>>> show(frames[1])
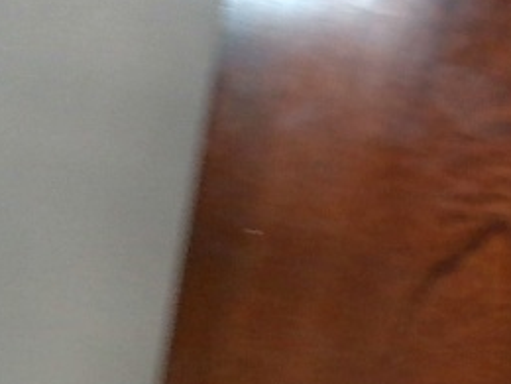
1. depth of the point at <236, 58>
Approx. 15.1 in
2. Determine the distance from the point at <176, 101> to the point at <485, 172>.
Approx. 13.7 in
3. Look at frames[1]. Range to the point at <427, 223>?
Approx. 13.9 in
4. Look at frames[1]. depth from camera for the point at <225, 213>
Approx. 15.6 in
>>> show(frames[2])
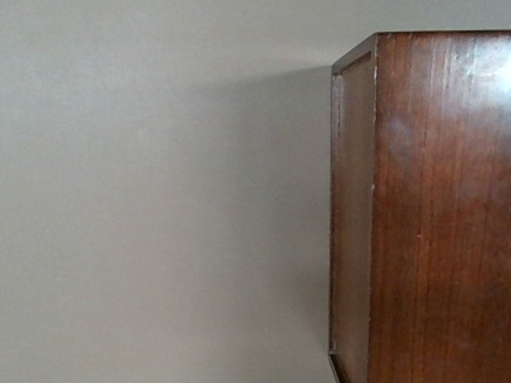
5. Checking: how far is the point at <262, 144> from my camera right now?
Approx. 24.0 in
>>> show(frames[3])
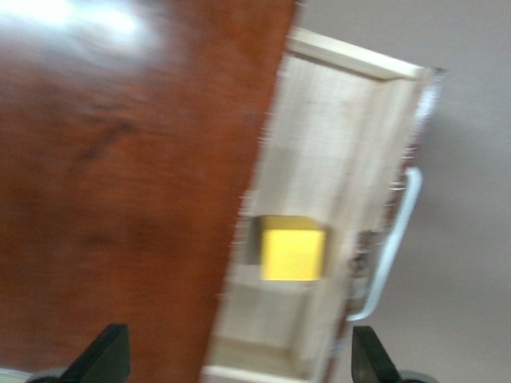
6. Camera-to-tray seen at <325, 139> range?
Approx. 14.7 in
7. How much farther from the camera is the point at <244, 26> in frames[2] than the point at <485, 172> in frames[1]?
10.0 in
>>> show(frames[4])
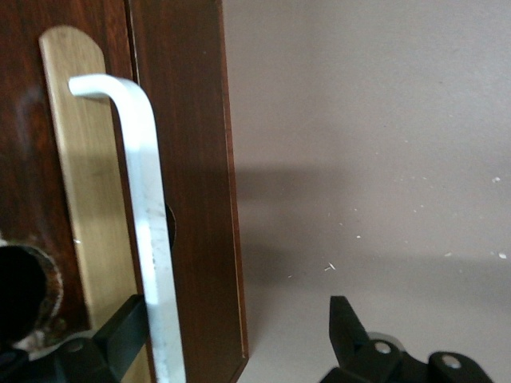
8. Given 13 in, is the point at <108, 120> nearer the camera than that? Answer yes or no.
Yes
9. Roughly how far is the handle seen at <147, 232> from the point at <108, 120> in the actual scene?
Approx. 2.4 in
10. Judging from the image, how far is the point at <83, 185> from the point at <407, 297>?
Approx. 9.5 in
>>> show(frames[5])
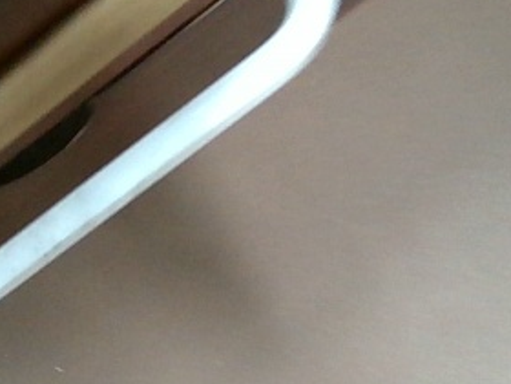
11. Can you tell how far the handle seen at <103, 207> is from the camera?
Approx. 5.7 in
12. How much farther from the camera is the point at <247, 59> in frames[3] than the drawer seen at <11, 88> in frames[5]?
4.9 in
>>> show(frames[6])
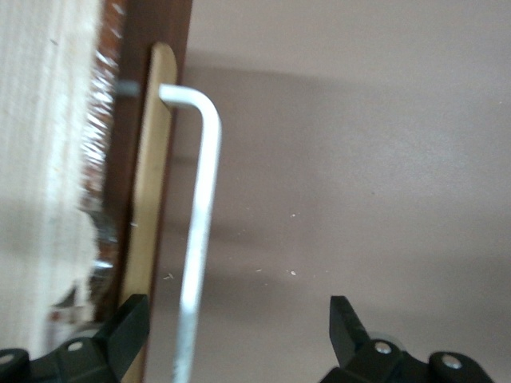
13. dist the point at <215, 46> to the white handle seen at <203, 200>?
Approx. 8.1 in
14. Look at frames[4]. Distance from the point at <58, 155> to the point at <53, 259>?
Approx. 1.7 in
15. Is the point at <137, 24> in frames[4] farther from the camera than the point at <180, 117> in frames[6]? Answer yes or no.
No
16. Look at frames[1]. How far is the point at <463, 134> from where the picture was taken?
Approx. 13.5 in
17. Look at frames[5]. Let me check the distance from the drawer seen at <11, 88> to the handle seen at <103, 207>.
Approx. 1.2 in
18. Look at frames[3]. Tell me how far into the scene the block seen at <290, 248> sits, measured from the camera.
Approx. 13.3 in
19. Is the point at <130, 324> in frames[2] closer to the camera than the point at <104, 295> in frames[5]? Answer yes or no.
No
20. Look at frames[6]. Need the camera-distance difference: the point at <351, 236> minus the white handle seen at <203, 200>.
Approx. 5.3 in
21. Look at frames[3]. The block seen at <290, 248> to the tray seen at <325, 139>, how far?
Approx. 4.5 in
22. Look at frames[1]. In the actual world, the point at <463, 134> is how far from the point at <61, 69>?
Approx. 16.9 in
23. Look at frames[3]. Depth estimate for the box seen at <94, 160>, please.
Approx. 10.9 in
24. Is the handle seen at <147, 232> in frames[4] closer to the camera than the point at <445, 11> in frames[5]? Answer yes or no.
Yes
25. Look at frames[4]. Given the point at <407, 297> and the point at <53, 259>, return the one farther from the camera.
The point at <407, 297>
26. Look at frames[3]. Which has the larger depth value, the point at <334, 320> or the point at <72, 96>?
The point at <334, 320>
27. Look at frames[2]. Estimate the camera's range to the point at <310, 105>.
Approx. 23.8 in
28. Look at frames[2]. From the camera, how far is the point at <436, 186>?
Approx. 16.0 in
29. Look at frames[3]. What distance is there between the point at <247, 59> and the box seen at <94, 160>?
Approx. 5.1 in
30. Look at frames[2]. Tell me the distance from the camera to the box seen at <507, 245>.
Approx. 16.2 in
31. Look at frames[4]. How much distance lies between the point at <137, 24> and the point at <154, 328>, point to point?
Approx. 6.3 in
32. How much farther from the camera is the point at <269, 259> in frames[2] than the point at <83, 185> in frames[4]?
19.3 in
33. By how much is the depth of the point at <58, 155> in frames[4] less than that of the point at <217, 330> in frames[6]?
6.8 in
